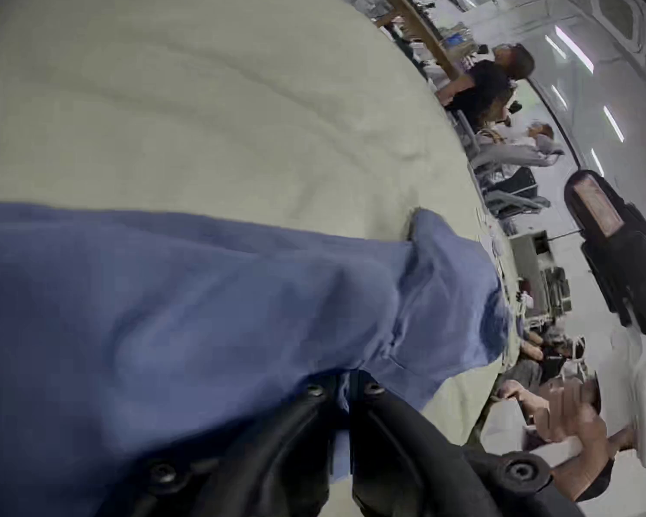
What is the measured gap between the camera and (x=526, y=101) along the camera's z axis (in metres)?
2.756

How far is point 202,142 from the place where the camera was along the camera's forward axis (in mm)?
89

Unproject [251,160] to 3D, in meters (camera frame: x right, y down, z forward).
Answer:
(-0.033, -0.045, 0.105)

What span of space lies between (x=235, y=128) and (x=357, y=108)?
0.477 feet

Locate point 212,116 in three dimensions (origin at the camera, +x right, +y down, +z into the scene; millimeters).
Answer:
(-52, -66, 95)

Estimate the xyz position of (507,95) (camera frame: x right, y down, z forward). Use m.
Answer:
(0.985, -0.905, 0.889)

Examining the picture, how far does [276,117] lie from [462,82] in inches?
55.00

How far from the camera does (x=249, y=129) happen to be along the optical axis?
10.9 cm

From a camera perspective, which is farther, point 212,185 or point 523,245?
point 523,245

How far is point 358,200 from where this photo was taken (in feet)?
0.522

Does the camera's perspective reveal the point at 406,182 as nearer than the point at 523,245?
Yes

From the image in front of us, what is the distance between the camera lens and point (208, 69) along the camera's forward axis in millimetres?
97

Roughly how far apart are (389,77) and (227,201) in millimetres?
413

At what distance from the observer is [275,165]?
115 millimetres

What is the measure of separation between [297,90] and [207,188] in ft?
0.356

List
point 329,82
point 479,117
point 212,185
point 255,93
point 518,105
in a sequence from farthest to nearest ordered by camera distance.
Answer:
1. point 518,105
2. point 479,117
3. point 329,82
4. point 255,93
5. point 212,185

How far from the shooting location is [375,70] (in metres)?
0.299

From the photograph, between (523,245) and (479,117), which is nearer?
(479,117)

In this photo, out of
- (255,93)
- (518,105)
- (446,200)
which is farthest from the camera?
(518,105)

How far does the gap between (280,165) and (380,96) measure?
0.753 feet

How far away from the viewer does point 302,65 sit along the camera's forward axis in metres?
0.159

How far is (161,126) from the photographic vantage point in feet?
0.253

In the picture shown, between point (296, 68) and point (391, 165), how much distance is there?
119mm
